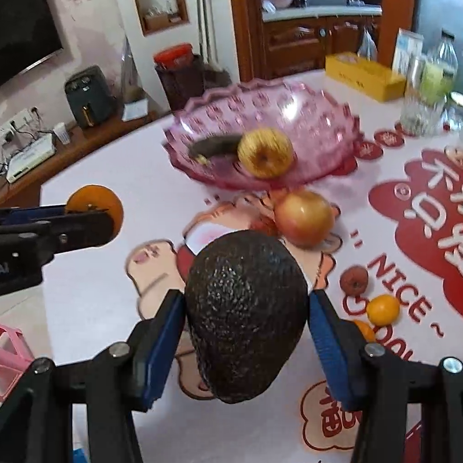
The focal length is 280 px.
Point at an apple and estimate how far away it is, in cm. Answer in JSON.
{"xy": [304, 215], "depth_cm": 28.2}
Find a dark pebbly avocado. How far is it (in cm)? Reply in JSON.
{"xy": [246, 294], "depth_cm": 10.6}
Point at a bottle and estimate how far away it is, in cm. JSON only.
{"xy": [441, 66], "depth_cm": 39.9}
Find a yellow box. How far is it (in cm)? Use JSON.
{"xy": [365, 75], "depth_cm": 51.3}
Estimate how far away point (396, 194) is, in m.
0.357
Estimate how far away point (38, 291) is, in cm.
114.9
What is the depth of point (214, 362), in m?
0.105
